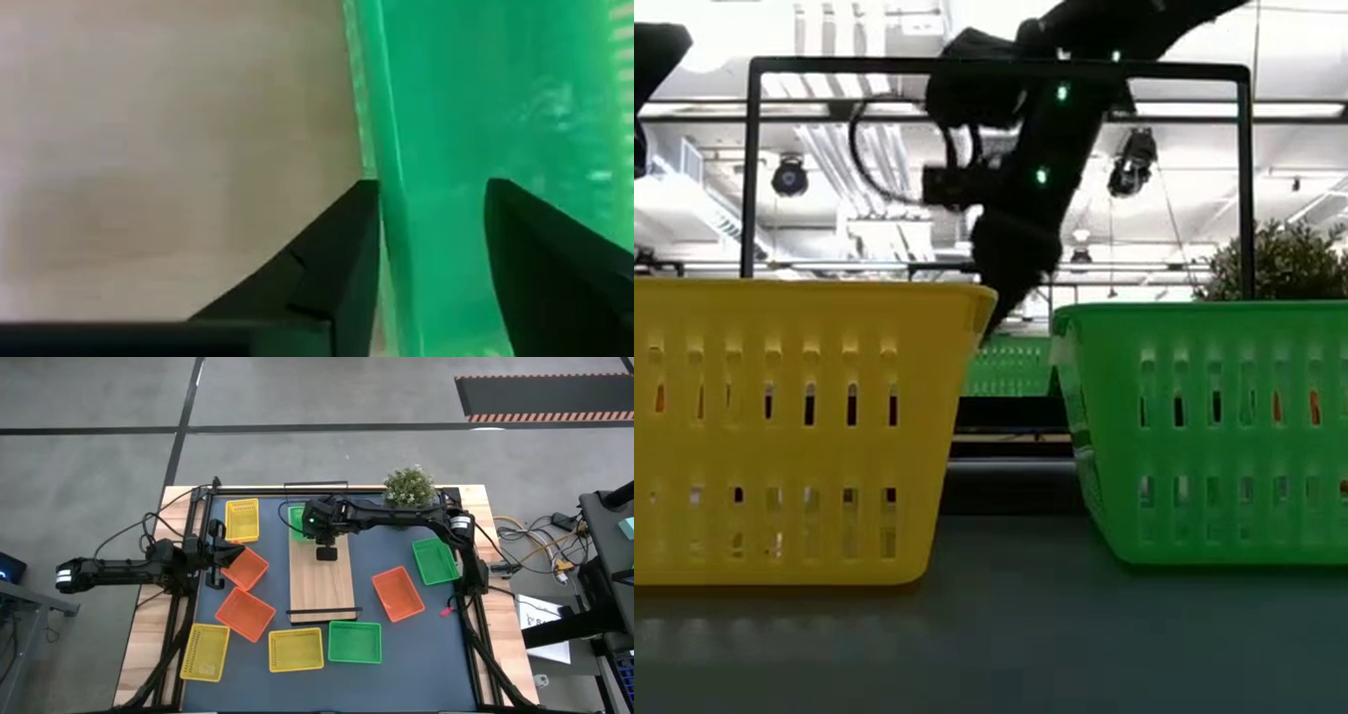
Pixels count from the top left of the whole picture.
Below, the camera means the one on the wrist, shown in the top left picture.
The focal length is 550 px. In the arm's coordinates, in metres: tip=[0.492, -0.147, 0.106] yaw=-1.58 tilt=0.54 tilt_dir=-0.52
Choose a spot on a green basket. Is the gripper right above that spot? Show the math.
Green basket: pixel (582, 69)
Going straight down, the gripper lands at: (376, 200)
Gap right in the image: about 0.071 m
Gap up in the image: about 0.044 m
Image right, in the arm's axes = (cos(yaw), sin(yaw)) = (cos(-1.58), sin(-1.58)) = (-0.009, -1.000)
Image up, in the arm's axes = (-sin(yaw), cos(yaw)) = (1.000, -0.009)
Move = gap right * image right + gap up * image up = 0.071 * (-0.009, -1.000) + 0.044 * (1.000, -0.009) = (0.043, -0.071) m
Target = tip + move = (0.492, -0.147) + (0.043, -0.071) = (0.535, -0.218) m
Length of the move = sqrt(0.043^2 + (-0.071)^2) = 0.083 m
Lined up (within 0.02 m)? 0.083 >= 0.02, so no
